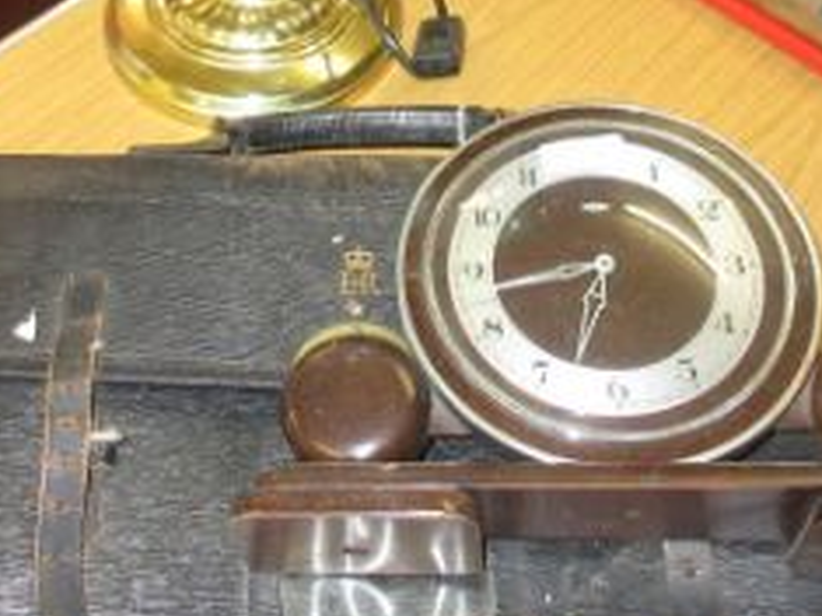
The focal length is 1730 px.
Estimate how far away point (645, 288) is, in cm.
72.4
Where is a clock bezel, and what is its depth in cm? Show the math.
Location: (617, 432)
Endpoints: (400, 271), (820, 330)
Size in pixels = sqrt((820 - 400)^2 + (330 - 271)^2) = 424 px
Real size: about 17.3 cm
Depth = focal length * real size / size in pixels = 1730 * 17.3 / 424 = 70.6 cm
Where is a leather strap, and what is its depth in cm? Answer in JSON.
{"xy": [68, 460], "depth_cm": 70.5}
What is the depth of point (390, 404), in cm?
67.6
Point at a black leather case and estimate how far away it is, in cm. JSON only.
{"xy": [208, 449], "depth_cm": 72.6}
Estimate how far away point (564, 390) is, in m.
0.69
